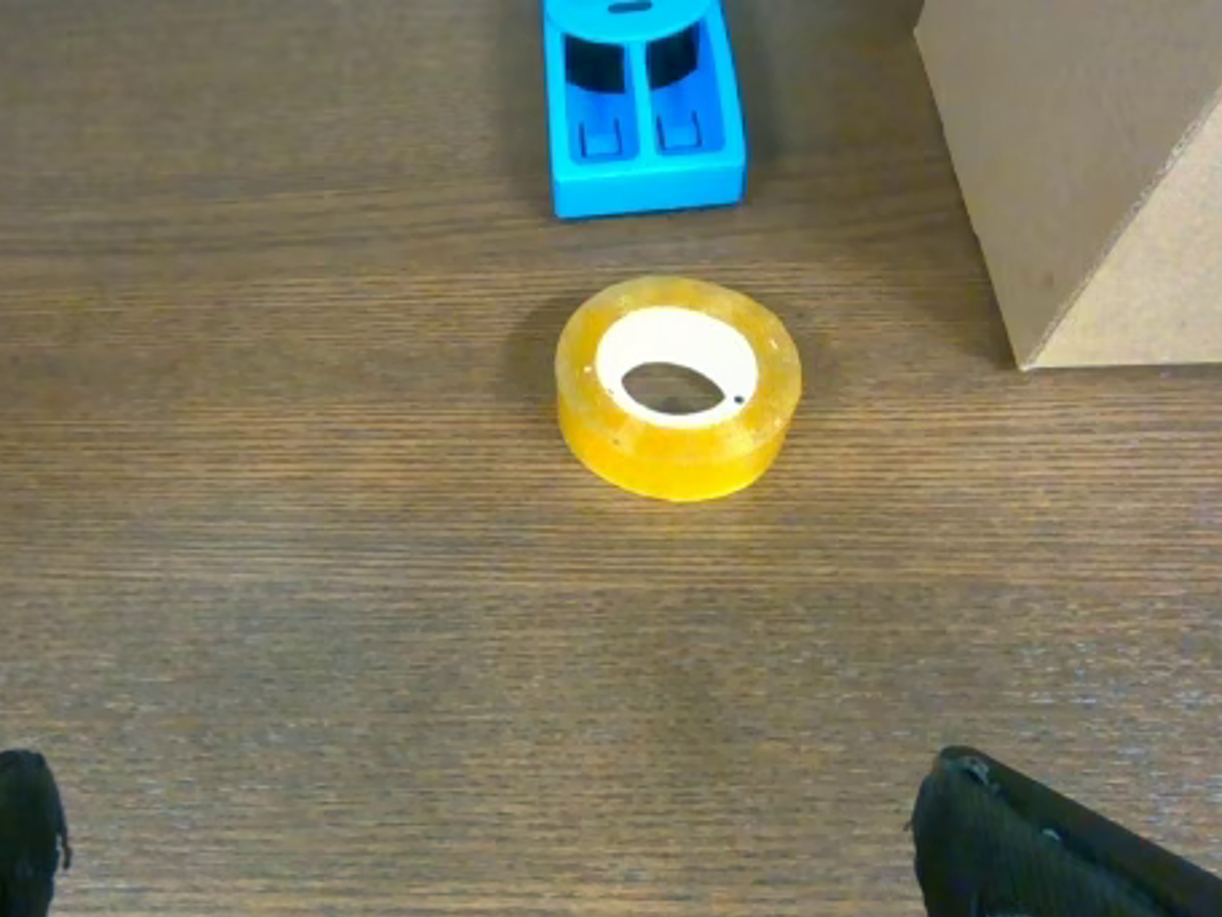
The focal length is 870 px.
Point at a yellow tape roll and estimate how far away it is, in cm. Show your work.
Position in the image: (684, 323)
Edge pixels: (557, 365), (791, 412)
Apparent span = √((791 - 557)² + (412 - 365)²) = 239 px
True span ≈ 5.5 cm
Depth = focal length × true span / apparent span = 870 × 5.5 / 239 = 20.0 cm
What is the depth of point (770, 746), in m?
0.18
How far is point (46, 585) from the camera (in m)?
0.21
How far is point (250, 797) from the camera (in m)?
0.18
